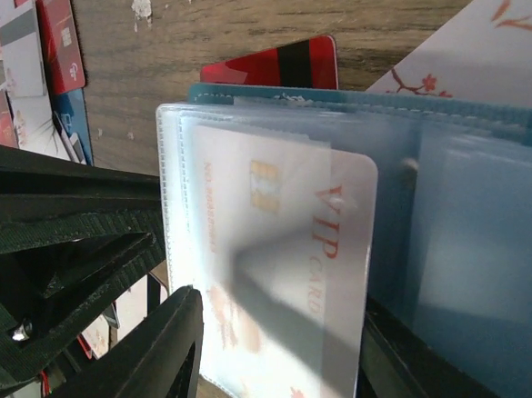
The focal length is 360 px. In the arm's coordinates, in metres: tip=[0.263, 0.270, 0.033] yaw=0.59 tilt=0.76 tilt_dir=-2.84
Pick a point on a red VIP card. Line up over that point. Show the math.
Red VIP card: pixel (64, 68)
Spot straight below the gripper: (269, 307)
Gap right in the image ≈ -0.167 m
Gap up in the image ≈ 0.070 m
Image right, in the arm's axes = (cos(yaw), sin(yaw)) = (cos(0.59), sin(0.59)) = (0.831, 0.556)
Image up, in the arm's axes = (-sin(yaw), cos(yaw)) = (-0.556, 0.831)
Move = gap right · image right + gap up · image up = -0.167 · (0.831, 0.556) + 0.070 · (-0.556, 0.831) = (-0.178, -0.035) m
Target = tip + move = (0.263, 0.270) + (-0.178, -0.035) = (0.085, 0.235) m
Length of the move = √((-0.178)² + (-0.035)²) = 0.181 m
Already lined up (within 0.02 m)? 0.181 ≥ 0.02, so no
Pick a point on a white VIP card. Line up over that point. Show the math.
White VIP card: pixel (493, 53)
Spot straight below the gripper: (269, 307)
Gap right in the image ≈ 0.040 m
Gap up in the image ≈ 0.063 m
Image right, in the arm's axes = (cos(yaw), sin(yaw)) = (cos(0.59), sin(0.59)) = (0.831, 0.556)
Image up, in the arm's axes = (-sin(yaw), cos(yaw)) = (-0.556, 0.831)
Move = gap right · image right + gap up · image up = 0.040 · (0.831, 0.556) + 0.063 · (-0.556, 0.831) = (-0.002, 0.075) m
Target = tip + move = (0.263, 0.270) + (-0.002, 0.075) = (0.261, 0.345) m
Length of the move = √((-0.002)² + 0.075²) = 0.075 m
Already lined up (within 0.02 m)? 0.075 ≥ 0.02, so no
